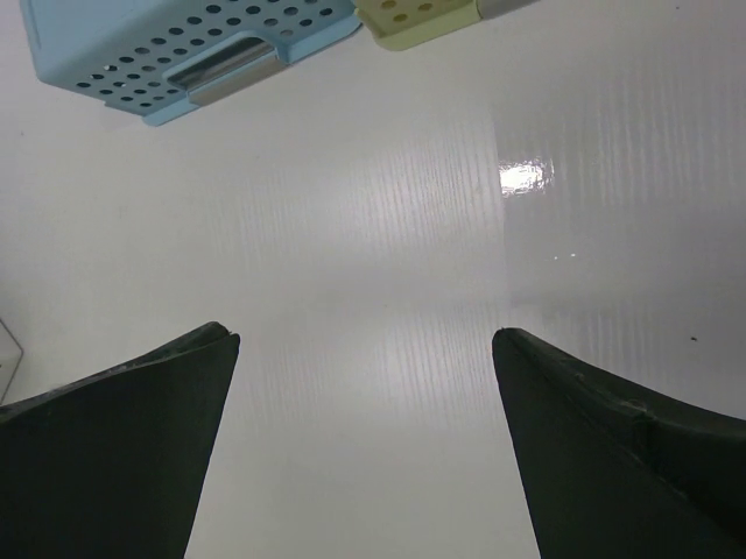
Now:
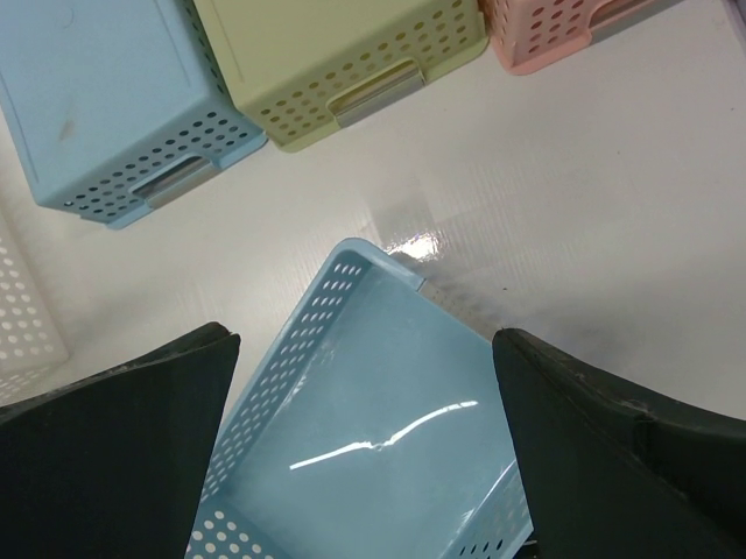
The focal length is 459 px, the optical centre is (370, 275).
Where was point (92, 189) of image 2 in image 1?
[112, 68]
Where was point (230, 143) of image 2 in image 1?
[306, 23]
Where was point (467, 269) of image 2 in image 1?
[635, 290]
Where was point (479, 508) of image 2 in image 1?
out of view
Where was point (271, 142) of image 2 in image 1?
[365, 30]
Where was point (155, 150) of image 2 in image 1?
[192, 20]
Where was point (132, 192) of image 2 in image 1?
[167, 80]
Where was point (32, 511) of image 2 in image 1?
on the gripper
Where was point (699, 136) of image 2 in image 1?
out of view
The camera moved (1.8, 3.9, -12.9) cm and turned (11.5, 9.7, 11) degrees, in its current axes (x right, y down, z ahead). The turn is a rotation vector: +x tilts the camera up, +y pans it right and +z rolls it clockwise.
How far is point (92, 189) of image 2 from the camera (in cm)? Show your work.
Same point in image 1: (112, 68)
Lens distortion: small
With the camera's turn undone = (112, 68) rotated by (-11.5, -9.7, -11) degrees = (-11, 215)
Disparity in x = -11 − 92 = -103 px
Pixels from centre = -11 − 370 = -381 px
Depth = (focal length × move right − pixels from centre × move ahead) ÷ disparity = (459 × 1.8 − (-381) × (-12.9)) ÷ (-103) = (826.2 − 4914.9) ÷ (-103) = -4088.7 ÷ (-103) = 39.7 cm
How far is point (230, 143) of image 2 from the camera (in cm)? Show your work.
Same point in image 1: (306, 23)
Lens distortion: small
With the camera's turn undone = (306, 23) rotated by (-11.5, -9.7, -11) degrees = (196, 147)
Disparity in x = 196 − 230 = -34 px
Pixels from centre = 196 − 370 = -174 px
Depth = (focal length × move right − pixels from centre × move ahead) ÷ disparity = (459 × 1.8 − (-174) × (-12.9)) ÷ (-34) = (826.2 − 2244.6) ÷ (-34) = -1418.4 ÷ (-34) = 41.7 cm
